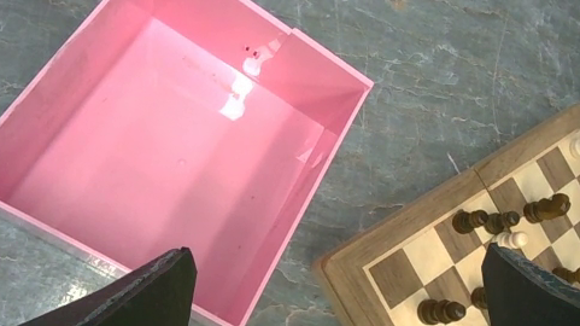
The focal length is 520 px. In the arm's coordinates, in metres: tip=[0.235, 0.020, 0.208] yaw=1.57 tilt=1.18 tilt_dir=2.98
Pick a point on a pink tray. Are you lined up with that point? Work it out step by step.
Pink tray: at (160, 145)
Going straight down, the gripper lands at: (241, 297)
Error right in the image ≈ -0.047 m
Error up in the image ≈ 0.098 m
Image right, in the arm's axes = (cos(yaw), sin(yaw)) = (cos(1.57), sin(1.57)) = (0.001, 1.000)
Image up, in the arm's axes = (-sin(yaw), cos(yaw)) = (-1.000, 0.001)
Move = error right · image right + error up · image up = -0.047 · (0.001, 1.000) + 0.098 · (-1.000, 0.001) = (-0.098, -0.047) m
Goal = tip + move = (0.235, 0.020) + (-0.098, -0.047) = (0.137, -0.027) m
Distance to move = √((-0.098)² + (-0.047)²) = 0.109 m
Lined up (within 0.02 m)? 0.109 ≥ 0.02, so no
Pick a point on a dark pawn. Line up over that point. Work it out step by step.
Dark pawn: at (437, 310)
Going straight down, the gripper lands at: (241, 297)
Error right in the image ≈ 0.126 m
Error up in the image ≈ -0.004 m
Image right, in the arm's axes = (cos(yaw), sin(yaw)) = (cos(1.57), sin(1.57)) = (0.001, 1.000)
Image up, in the arm's axes = (-sin(yaw), cos(yaw)) = (-1.000, 0.001)
Move = error right · image right + error up · image up = 0.126 · (0.001, 1.000) + (-0.004) · (-1.000, 0.001) = (0.004, 0.126) m
Goal = tip + move = (0.235, 0.020) + (0.004, 0.126) = (0.239, 0.146) m
Distance to move = √(0.004² + 0.126²) = 0.126 m
Already lined up (within 0.02 m)? 0.126 ≥ 0.02, so no
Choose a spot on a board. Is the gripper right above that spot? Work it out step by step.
Board: at (409, 262)
Going straight down, the gripper lands at: (241, 297)
Error right in the image ≈ 0.119 m
Error up in the image ≈ 0.029 m
Image right, in the arm's axes = (cos(yaw), sin(yaw)) = (cos(1.57), sin(1.57)) = (0.001, 1.000)
Image up, in the arm's axes = (-sin(yaw), cos(yaw)) = (-1.000, 0.001)
Move = error right · image right + error up · image up = 0.119 · (0.001, 1.000) + 0.029 · (-1.000, 0.001) = (-0.029, 0.119) m
Goal = tip + move = (0.235, 0.020) + (-0.029, 0.119) = (0.206, 0.139) m
Distance to move = √((-0.029)² + 0.119²) = 0.122 m
Lined up (within 0.02 m)? 0.122 ≥ 0.02, so no
